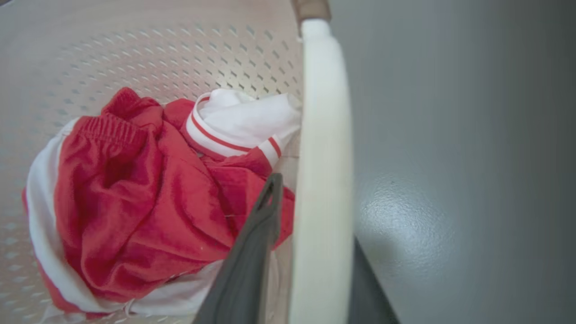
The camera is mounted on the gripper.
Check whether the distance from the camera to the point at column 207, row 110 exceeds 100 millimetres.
yes
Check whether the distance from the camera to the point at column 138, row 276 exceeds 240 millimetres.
no
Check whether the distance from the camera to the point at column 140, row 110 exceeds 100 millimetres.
yes
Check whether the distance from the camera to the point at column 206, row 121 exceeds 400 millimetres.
no
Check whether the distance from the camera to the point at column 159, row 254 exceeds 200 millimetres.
no
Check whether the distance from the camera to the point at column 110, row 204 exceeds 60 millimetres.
yes
